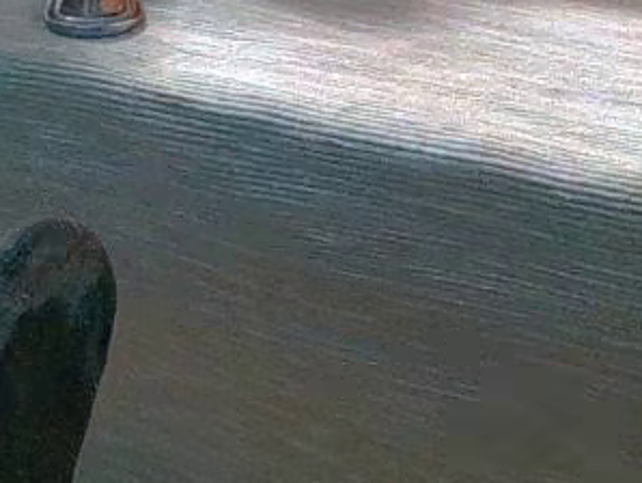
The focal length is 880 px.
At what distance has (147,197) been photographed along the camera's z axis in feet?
0.57

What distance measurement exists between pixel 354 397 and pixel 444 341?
0.03 m

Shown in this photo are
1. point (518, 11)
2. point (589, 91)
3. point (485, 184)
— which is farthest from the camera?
point (518, 11)

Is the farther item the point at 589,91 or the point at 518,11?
the point at 518,11

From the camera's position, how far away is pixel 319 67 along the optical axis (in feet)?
0.56

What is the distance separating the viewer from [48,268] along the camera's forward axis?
0.281 ft

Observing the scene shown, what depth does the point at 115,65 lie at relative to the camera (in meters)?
0.17

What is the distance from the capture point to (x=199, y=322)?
0.637 feet

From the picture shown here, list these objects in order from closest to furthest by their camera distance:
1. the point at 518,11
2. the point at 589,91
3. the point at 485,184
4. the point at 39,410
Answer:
the point at 39,410
the point at 485,184
the point at 589,91
the point at 518,11

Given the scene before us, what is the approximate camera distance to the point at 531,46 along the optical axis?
185 millimetres

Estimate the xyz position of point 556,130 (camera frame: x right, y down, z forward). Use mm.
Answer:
(42, -20, 156)

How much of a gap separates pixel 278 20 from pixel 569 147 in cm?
7.2

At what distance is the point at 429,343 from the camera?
0.572 feet

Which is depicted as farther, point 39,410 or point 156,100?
point 156,100

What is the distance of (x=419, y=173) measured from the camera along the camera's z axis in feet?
0.50

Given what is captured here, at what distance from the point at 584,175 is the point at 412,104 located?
0.112 feet

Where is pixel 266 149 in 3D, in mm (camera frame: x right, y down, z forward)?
(-10, -17, 159)

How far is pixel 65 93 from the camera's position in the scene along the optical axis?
0.17 meters

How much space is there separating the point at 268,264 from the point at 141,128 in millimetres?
37

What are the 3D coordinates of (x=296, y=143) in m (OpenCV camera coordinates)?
(-0.005, -0.018, 0.156)

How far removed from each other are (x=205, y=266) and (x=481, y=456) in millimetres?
73

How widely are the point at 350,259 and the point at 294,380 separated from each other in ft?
0.14
